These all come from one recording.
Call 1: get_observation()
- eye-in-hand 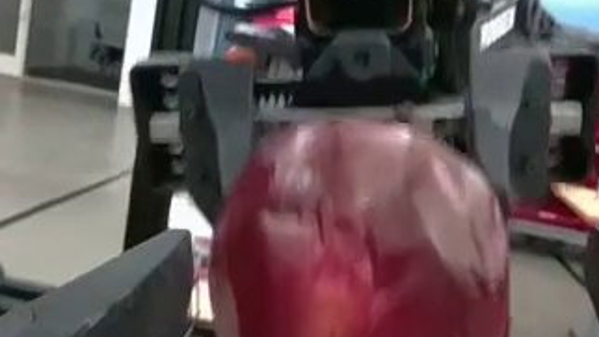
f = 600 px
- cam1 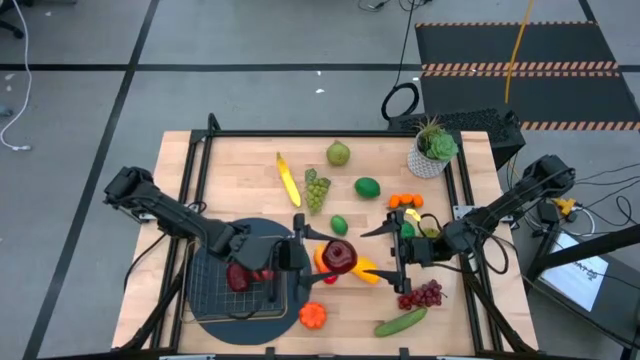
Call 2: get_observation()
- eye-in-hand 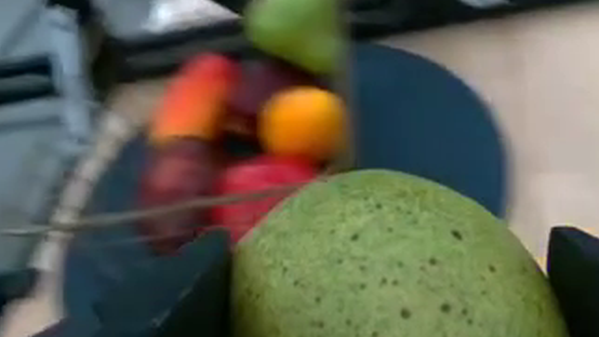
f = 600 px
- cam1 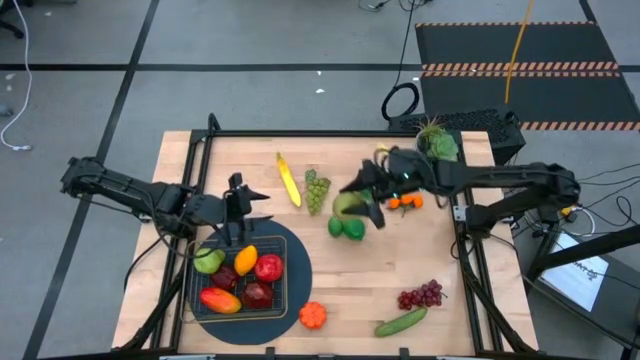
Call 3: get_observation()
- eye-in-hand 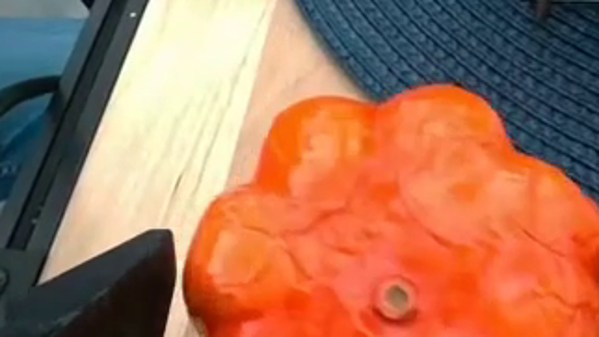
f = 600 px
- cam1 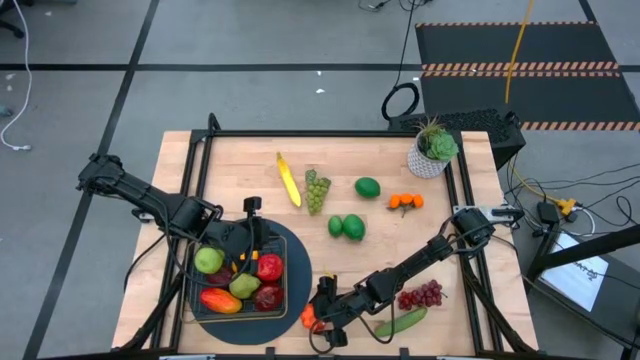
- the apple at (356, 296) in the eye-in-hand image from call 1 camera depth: 12.6 centimeters
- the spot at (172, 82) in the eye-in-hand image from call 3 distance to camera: 18.1 centimeters
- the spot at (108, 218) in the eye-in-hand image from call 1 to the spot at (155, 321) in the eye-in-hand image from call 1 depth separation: 329.1 centimeters
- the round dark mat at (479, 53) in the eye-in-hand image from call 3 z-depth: 16.1 centimeters
